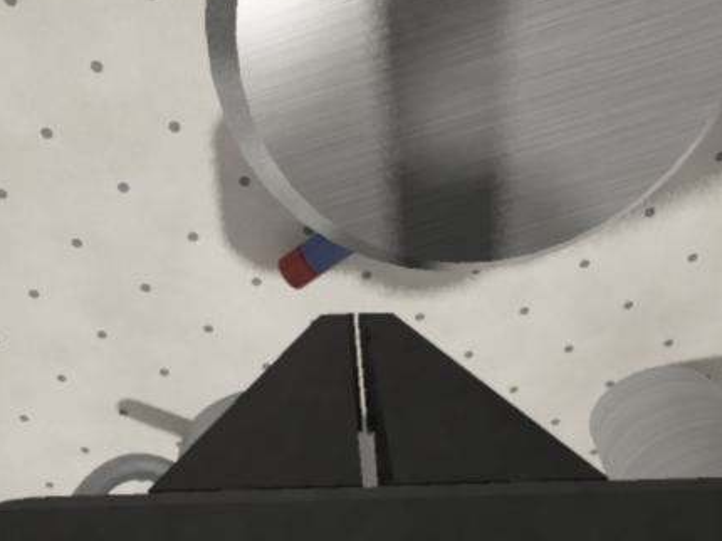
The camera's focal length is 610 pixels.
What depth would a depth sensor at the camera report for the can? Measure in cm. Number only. 7.0
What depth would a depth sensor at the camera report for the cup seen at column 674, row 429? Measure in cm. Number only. 22.7
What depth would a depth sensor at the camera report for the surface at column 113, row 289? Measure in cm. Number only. 22.7
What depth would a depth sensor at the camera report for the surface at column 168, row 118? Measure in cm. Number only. 19.7
